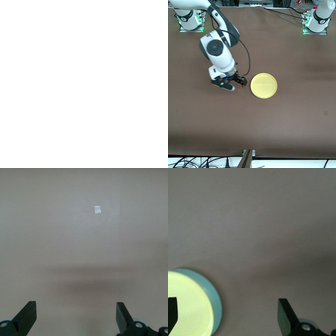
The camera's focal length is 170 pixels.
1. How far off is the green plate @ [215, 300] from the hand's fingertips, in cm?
20.5 cm.
